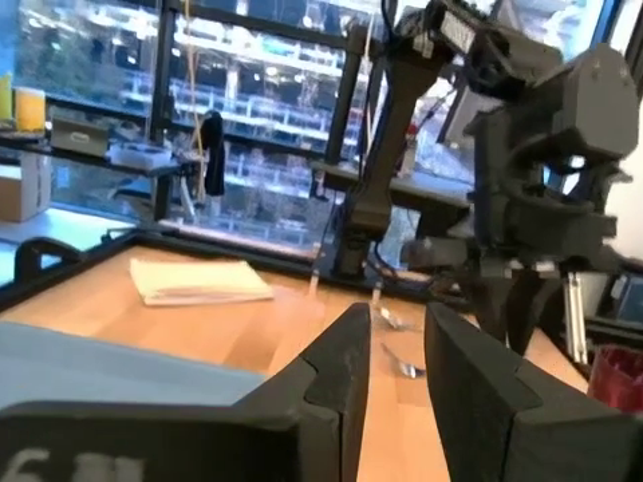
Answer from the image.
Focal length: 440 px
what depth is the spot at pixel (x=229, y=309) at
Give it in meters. approximately 0.60 metres
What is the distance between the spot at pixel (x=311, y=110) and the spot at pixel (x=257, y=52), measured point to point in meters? approximately 0.56 metres
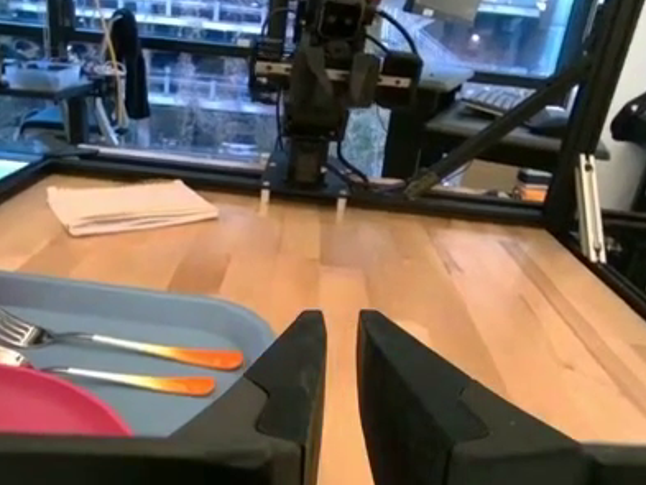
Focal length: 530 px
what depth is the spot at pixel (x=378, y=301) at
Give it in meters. approximately 0.52 metres
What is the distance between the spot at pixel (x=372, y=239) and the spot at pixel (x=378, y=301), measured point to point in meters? approximately 0.16 metres
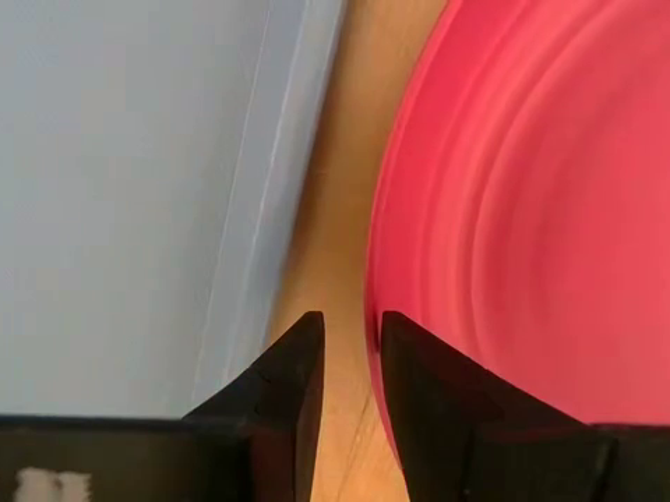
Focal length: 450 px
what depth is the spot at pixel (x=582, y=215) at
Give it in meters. approximately 0.14 metres
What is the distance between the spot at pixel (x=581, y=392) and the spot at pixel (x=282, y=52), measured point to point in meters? approximately 0.14 metres
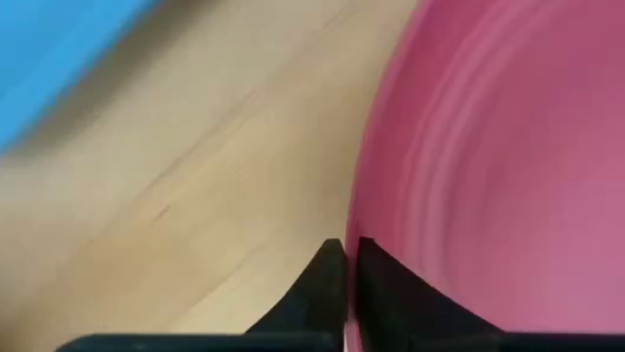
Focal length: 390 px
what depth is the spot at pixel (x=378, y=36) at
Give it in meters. approximately 0.13 metres
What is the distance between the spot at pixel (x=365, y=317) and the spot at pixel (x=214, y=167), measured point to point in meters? approximately 0.08 metres
